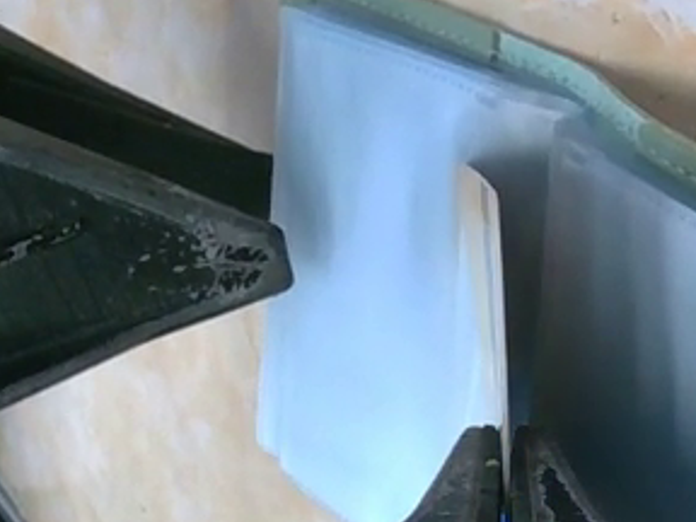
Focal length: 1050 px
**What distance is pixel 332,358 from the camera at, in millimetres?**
202

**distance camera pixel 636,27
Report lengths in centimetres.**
14.1

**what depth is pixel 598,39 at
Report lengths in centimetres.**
14.8

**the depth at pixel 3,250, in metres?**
0.184

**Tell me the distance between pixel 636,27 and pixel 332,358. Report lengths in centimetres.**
9.0

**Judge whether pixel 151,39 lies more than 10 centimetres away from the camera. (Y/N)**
Y

